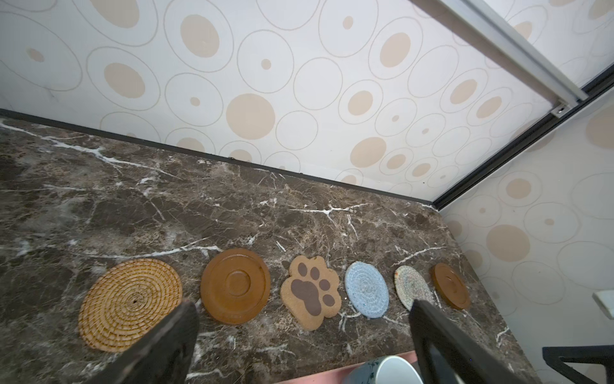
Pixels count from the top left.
Prompt: What's farther from the viewpoint: the spot at x=537, y=279 or the spot at x=80, y=174?
Response: The spot at x=537, y=279

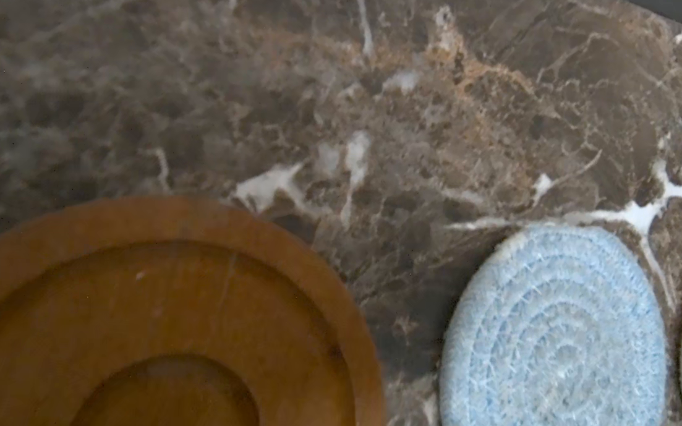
Prompt: What's farther from the viewpoint: the spot at x=195, y=214 or the spot at x=549, y=141?
Response: The spot at x=549, y=141

